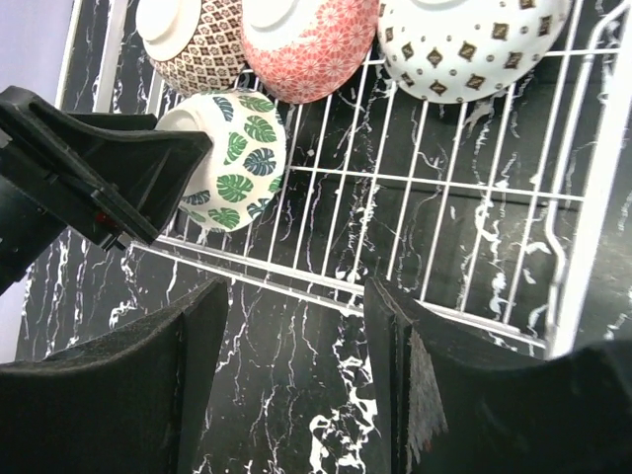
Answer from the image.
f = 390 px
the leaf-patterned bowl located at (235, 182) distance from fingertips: 15.2 centimetres
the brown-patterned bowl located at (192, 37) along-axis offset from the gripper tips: 25.7 centimetres
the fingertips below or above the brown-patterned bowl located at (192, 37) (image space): below
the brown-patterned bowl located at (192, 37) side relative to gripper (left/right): left
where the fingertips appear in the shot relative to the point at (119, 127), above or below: below
